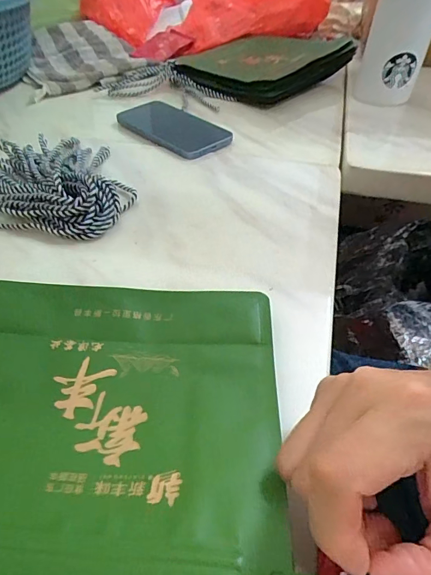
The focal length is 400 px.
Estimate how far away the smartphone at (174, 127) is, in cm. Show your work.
Edge pixels: (127, 110), (218, 150)
Actual span across the view ≈ 12.1 cm
Span in pixels = √((218 − 127)² + (150 − 110)²) = 99 px
Distance = focal length × actual span / span in pixels = 400 × 12.1 / 99 = 48.9 cm
